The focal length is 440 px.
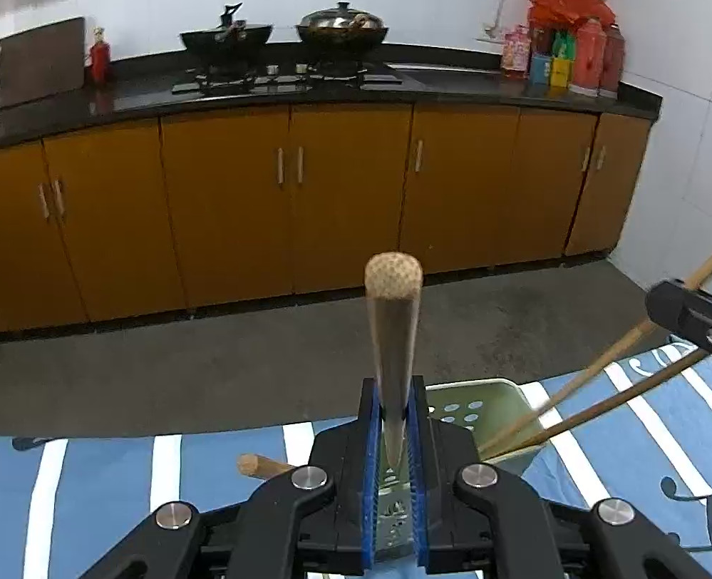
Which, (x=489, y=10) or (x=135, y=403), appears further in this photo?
(x=489, y=10)

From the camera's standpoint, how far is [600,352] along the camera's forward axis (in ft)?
4.655

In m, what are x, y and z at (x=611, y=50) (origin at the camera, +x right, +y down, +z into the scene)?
(1.109, -1.065, 1.496)

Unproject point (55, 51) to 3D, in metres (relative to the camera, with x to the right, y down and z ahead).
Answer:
(-1.185, -0.894, 1.216)

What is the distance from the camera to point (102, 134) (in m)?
1.041

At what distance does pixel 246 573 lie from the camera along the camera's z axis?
2.17 inches

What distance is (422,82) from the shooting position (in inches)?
53.44

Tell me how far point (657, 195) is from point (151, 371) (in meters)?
2.125

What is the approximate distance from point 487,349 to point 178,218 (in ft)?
3.576

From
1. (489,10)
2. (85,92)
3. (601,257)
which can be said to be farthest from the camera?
(601,257)

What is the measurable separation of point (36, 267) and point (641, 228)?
96.64 inches

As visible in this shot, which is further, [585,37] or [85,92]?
[585,37]

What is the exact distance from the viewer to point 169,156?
114.6 cm

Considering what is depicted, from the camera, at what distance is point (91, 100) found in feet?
3.770

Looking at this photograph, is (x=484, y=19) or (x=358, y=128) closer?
(x=358, y=128)

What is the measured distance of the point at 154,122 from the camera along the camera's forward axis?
1.076 m

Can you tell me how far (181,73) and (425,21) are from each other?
1.020 m

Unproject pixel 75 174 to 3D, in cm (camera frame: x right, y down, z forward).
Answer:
(-83.3, -32.8, 107.1)

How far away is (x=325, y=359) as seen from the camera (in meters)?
1.381

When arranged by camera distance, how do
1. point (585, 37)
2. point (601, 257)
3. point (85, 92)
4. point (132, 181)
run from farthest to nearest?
point (601, 257), point (585, 37), point (85, 92), point (132, 181)

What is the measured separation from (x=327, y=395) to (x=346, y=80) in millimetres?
961

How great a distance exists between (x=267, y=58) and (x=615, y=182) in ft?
5.027

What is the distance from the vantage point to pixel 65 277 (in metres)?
1.239
